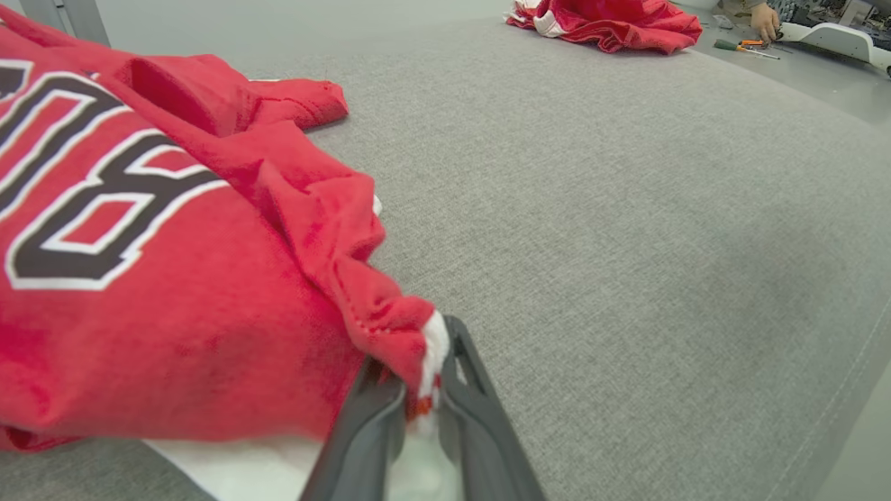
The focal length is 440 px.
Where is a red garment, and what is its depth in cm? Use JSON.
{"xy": [622, 22], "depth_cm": 39.2}
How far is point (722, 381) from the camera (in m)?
0.18
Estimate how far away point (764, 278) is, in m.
0.22
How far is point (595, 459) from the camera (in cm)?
14.8
